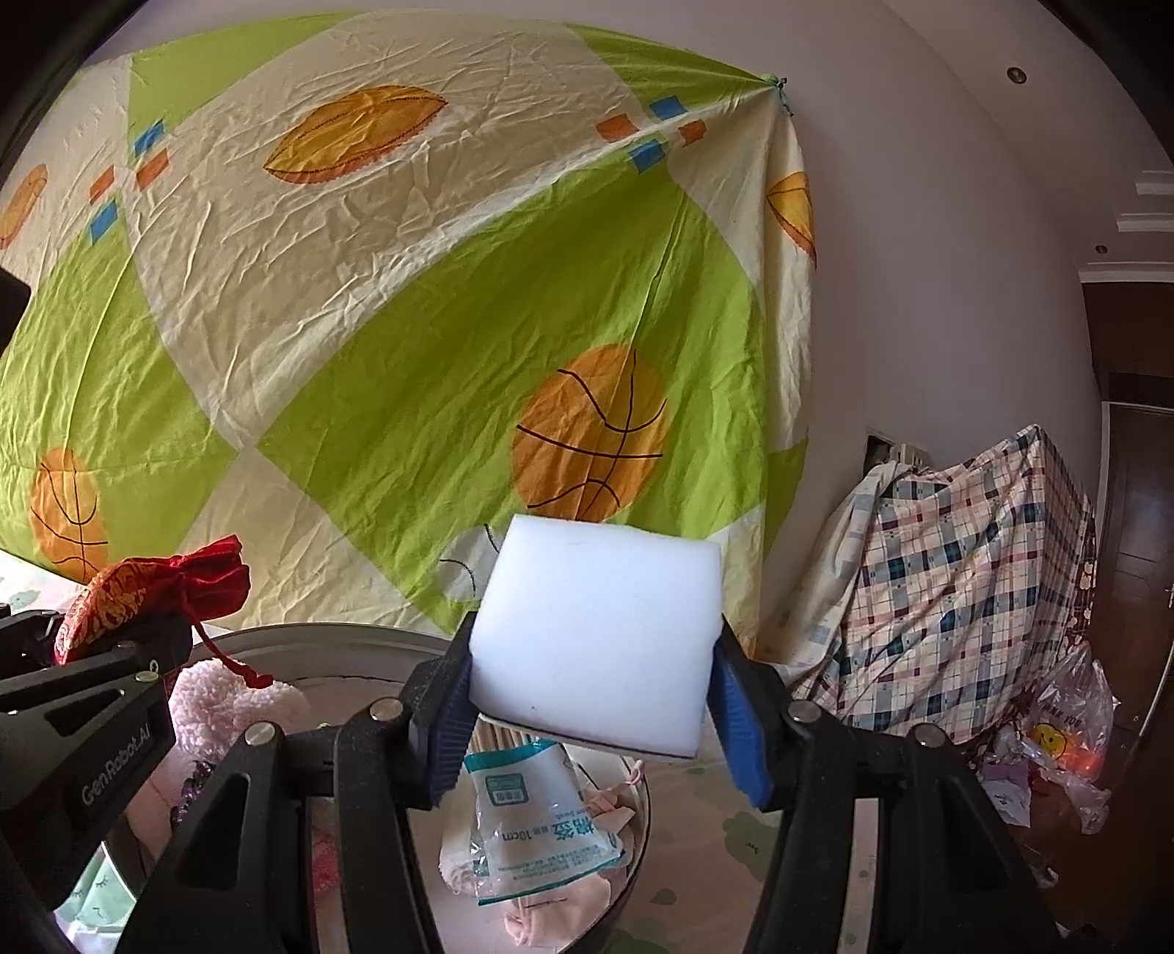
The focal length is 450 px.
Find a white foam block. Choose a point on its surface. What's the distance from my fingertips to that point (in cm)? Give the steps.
Where the fingertips would meet: pixel (596, 629), depth ≈ 12.9 cm
White foam block: pixel (596, 627), depth ≈ 9.8 cm
Forward = object depth − fingertip depth = 9.8 − 12.9 = -3.1 cm
Right of the fingertips ≈ 0.0 cm
Down from the fingertips ≈ -0.9 cm
Distance = √(forward² + right² + down²) = √((-3.1)² + 0.0² + (-0.9)²) = 3.2 cm
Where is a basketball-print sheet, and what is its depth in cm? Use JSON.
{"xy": [373, 289], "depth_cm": 29.0}
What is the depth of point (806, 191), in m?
0.393
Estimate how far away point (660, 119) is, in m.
0.339
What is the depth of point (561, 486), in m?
0.382
